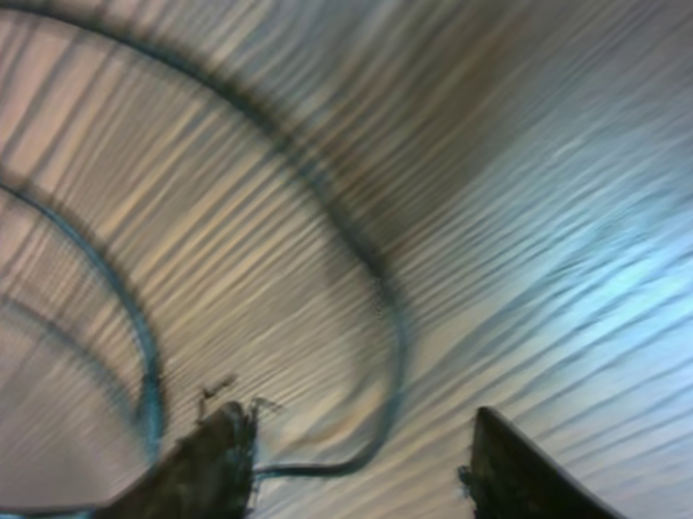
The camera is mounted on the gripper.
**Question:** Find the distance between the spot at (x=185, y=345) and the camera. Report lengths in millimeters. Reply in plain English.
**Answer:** The spot at (x=185, y=345) is at a depth of 173mm.

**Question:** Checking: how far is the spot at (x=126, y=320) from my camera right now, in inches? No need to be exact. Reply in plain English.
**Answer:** In camera coordinates, the spot at (x=126, y=320) has a depth of 7in.

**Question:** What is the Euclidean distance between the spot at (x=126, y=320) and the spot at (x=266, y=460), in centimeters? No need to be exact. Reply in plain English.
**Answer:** Straight-line distance, the spot at (x=126, y=320) to the spot at (x=266, y=460): 8cm.

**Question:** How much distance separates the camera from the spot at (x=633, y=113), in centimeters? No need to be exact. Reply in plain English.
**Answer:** The z-distance from the camera to the spot at (x=633, y=113) is 10cm.

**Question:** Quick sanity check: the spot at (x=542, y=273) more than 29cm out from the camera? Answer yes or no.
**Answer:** No

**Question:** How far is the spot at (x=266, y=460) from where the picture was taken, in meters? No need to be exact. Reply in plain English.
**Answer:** The depth of the spot at (x=266, y=460) is 0.20m.

